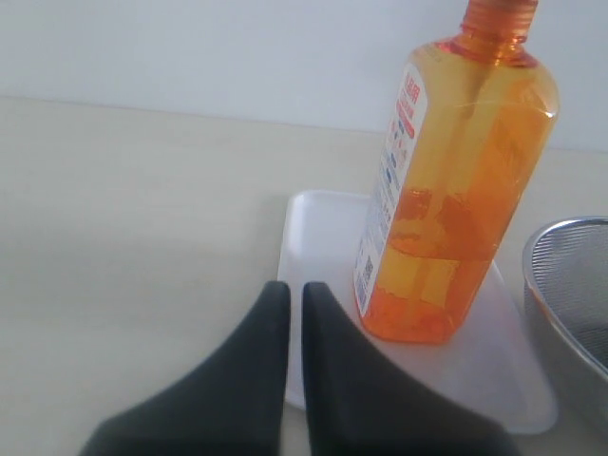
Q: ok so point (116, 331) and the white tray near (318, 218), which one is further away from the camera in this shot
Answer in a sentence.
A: The more distant is the white tray near (318, 218).
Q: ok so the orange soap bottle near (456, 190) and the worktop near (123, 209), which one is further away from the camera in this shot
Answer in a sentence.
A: The more distant is the worktop.
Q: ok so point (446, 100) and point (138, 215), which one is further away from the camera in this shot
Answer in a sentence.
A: The more distant is point (138, 215).
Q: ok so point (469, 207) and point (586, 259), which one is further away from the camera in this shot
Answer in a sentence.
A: The more distant is point (586, 259).
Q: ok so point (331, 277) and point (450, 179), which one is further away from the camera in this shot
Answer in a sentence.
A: The more distant is point (331, 277).
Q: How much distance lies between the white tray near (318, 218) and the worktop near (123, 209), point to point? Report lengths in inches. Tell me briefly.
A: 7.3in or so.
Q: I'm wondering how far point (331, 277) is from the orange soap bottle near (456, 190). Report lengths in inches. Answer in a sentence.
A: I'd say 6.4in.
